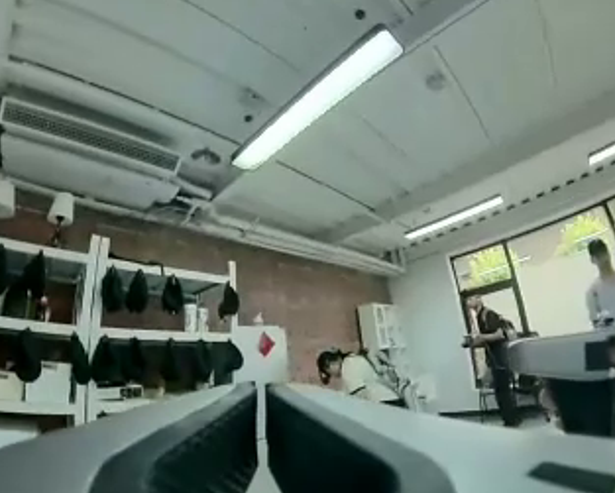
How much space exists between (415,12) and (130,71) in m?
1.834

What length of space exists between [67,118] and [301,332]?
3.326 m

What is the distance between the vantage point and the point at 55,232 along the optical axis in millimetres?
1478

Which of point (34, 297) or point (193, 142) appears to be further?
point (193, 142)

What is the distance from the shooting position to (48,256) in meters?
1.371

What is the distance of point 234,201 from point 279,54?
1927 mm

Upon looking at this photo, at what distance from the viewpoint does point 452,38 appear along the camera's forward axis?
65.72 inches

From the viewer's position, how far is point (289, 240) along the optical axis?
348.2 cm

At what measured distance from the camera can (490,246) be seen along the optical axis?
4803 millimetres

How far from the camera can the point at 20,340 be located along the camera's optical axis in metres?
1.074

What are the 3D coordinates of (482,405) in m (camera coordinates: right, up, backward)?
(2.754, -2.433, -4.087)

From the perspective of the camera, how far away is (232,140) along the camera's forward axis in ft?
7.797

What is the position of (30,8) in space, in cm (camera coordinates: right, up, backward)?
(-149.0, 135.3, -92.5)

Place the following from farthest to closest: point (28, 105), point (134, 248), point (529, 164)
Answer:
1. point (529, 164)
2. point (134, 248)
3. point (28, 105)

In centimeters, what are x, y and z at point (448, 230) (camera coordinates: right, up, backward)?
(246.7, 26.0, -504.4)

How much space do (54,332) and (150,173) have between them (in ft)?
4.609

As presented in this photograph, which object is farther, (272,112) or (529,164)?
(529,164)

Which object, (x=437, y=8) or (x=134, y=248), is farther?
(x=134, y=248)

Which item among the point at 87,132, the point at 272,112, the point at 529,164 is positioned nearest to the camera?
the point at 87,132

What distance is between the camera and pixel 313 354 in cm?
373.8

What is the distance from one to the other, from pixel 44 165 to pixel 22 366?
1.527m

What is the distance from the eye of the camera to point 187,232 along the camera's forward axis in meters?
2.964

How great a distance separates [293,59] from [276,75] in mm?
167
